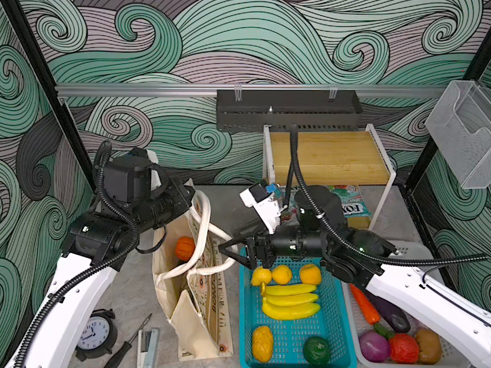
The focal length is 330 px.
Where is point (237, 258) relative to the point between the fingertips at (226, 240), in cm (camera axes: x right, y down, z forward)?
2.2, 2.9, -5.0
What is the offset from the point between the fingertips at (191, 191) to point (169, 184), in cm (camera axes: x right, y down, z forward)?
-2.5, -0.4, -10.5
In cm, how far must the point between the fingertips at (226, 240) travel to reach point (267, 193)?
13.6
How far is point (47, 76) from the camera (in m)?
0.93
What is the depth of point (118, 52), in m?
0.89
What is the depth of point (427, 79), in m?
0.96
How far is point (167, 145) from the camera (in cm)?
115.8
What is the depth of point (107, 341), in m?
0.84
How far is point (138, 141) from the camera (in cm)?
112.2
